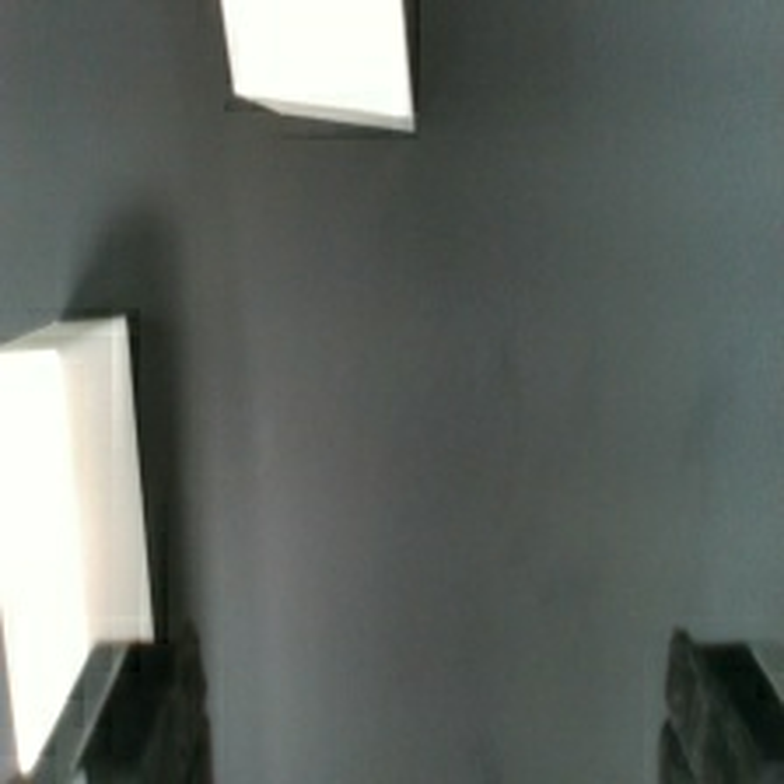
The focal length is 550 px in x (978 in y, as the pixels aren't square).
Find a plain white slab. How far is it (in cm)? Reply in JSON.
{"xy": [337, 61], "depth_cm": 10.9}
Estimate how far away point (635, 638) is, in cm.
15.8
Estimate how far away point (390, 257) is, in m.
0.15
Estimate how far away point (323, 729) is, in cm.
16.7
